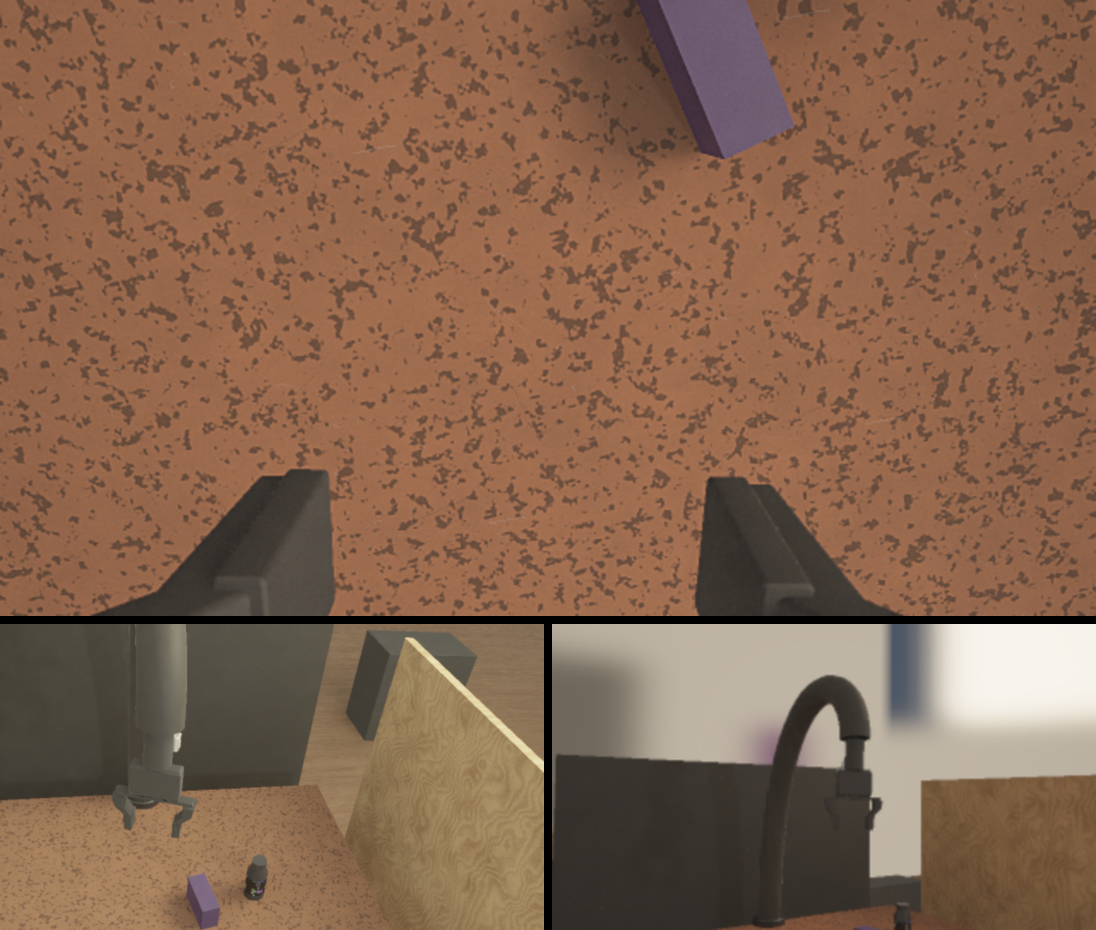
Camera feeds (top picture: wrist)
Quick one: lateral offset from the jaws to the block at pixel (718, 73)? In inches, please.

From here, 3.5 inches to the right.

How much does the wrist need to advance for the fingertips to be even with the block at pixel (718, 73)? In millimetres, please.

The block at pixel (718, 73) is 231 millimetres ahead.

